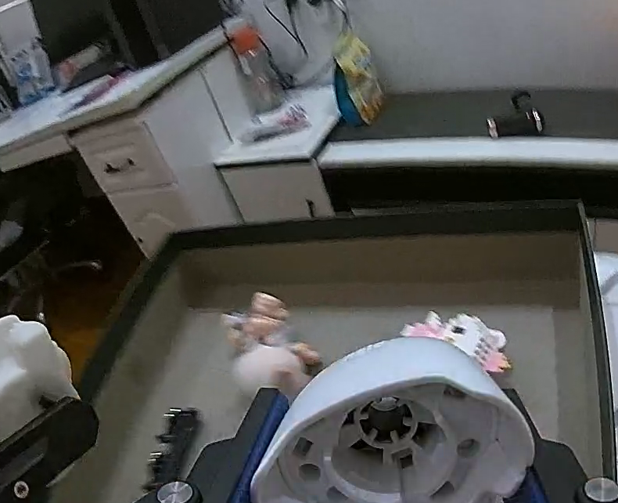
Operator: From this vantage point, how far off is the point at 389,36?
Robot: About 122.0cm.
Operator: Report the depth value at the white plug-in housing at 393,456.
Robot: About 9.3cm.
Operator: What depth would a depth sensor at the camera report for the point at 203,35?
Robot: Looks like 125.0cm.
